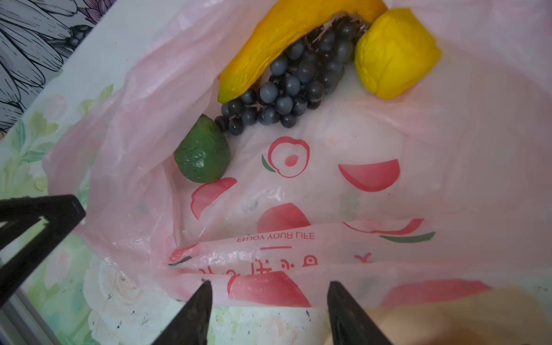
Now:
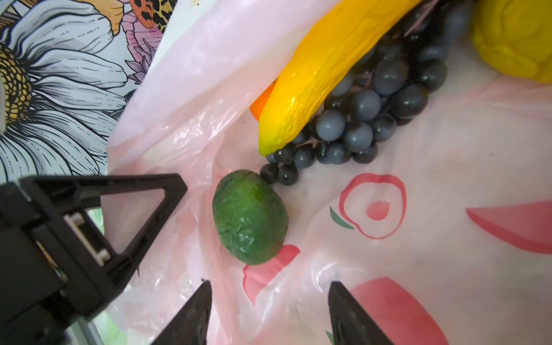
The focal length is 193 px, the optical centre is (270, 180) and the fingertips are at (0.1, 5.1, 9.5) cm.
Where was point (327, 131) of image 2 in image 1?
[266, 95]
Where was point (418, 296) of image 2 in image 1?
[306, 214]
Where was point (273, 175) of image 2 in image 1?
[224, 124]
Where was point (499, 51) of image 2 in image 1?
[363, 71]
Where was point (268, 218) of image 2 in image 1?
[217, 145]
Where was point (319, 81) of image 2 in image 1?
[263, 49]
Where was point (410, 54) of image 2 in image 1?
[323, 65]
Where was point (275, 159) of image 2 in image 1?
[228, 112]
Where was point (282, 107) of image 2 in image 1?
[238, 62]
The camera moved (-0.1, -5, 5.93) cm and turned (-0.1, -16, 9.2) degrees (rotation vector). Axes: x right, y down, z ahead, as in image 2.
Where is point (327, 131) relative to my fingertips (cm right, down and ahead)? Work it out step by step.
Match in image 1: (266, 95)
Lens distortion: small, but non-square pixels can throw off triangulation
Depth by eye: about 12.8 cm
Right of the camera: about 3.8 cm
Down from the camera: about -3.0 cm
From the fingertips = (right, down, depth) - fingertips = (3.8, -3.0, 12.8) - (0.1, 5.1, 9.5) = (3.7, -8.1, 3.3) cm
Is that point where the fingertips would close? no
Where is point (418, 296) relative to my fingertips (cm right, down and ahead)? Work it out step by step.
Match in image 1: (306, 214)
Lens distortion: small
With the camera's turn undone = (306, 214) rotated by (0.1, 16, -9.2) degrees = (372, 206)
Shift in y = 206 - 296 = -90 px
Pixels from centre = 206 - 180 = 26 px
Depth = (focal length * move down - pixels from centre * move ahead) / shift = (193 * (-5) - 26 * 5.93) / (-90) = (-965 - 154.18) / (-90) = -1119.18 / (-90) = 12.4 cm
Right of the camera: about 9.5 cm
Down from the camera: about 7.0 cm
From the fingertips = (right, down, depth) - fingertips = (9.5, 7.0, 12.4) - (0.1, 5.1, 9.5) = (9.4, 1.9, 2.9) cm
Is that point where the fingertips would close? no
